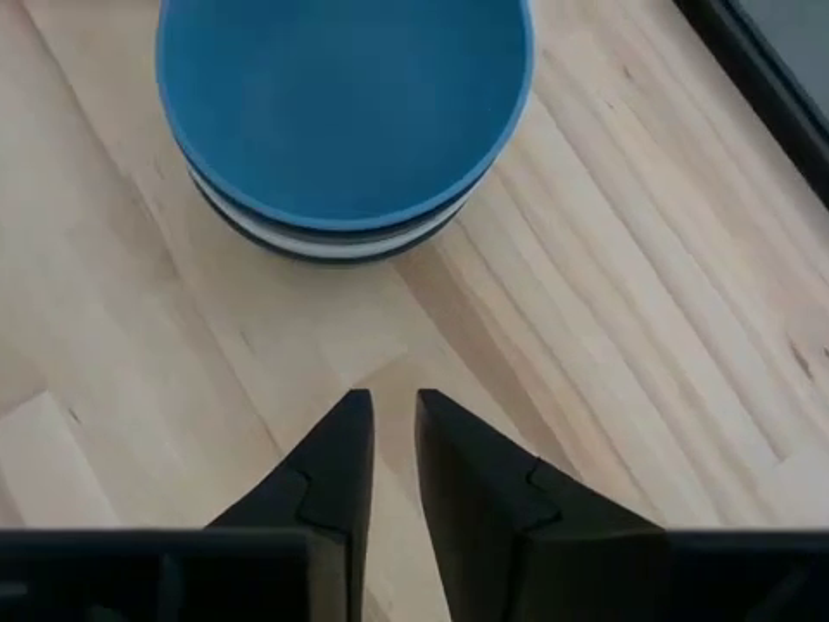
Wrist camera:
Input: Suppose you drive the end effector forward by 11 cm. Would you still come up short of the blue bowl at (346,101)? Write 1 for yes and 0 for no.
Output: 1
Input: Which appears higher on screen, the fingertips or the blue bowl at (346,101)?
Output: The blue bowl at (346,101).
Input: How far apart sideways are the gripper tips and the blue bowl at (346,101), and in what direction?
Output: 1.2 cm to the left.
